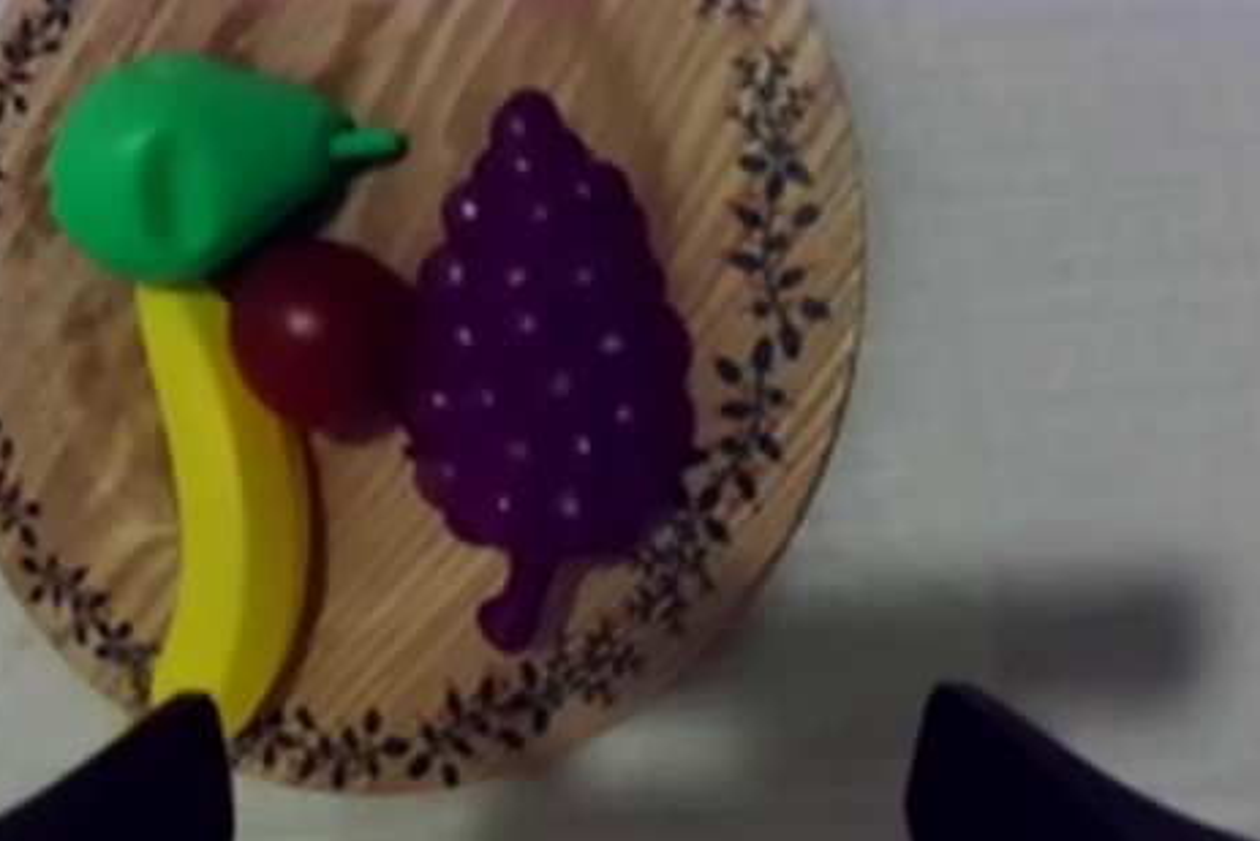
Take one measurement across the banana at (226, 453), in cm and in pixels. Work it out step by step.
Actual size ≈ 12.9 cm
Edge pixels: (221, 300), (236, 733)
Size in pixels = √((236 − 221)² + (733 − 300)²) = 433 px
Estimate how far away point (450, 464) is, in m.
0.24
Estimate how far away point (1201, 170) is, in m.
0.23
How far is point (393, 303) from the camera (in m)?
0.27
